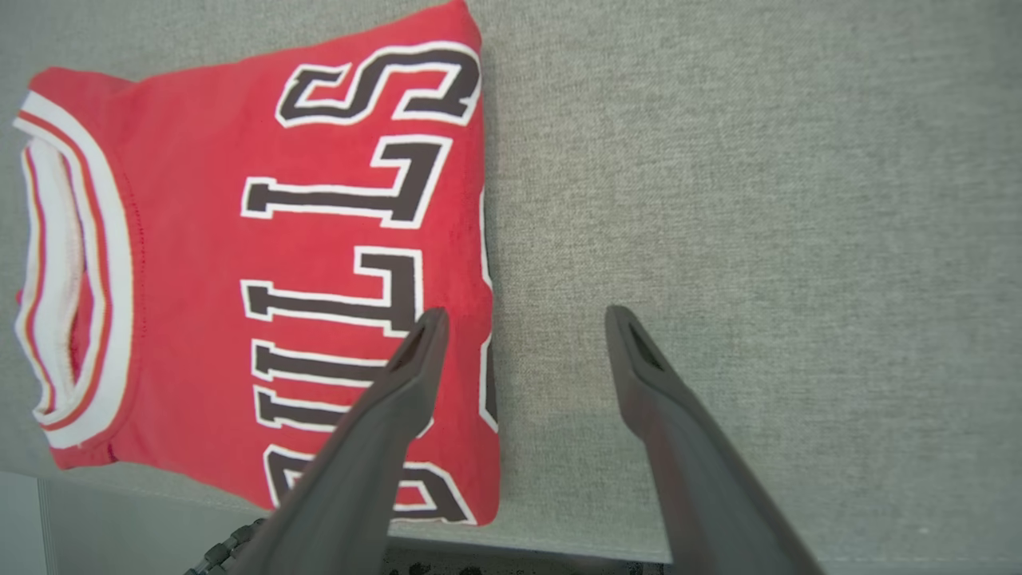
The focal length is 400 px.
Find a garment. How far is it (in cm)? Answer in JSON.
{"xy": [257, 186], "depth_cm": 12.4}
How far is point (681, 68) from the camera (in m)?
0.121
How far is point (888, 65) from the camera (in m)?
0.110
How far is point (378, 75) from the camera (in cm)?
11.7
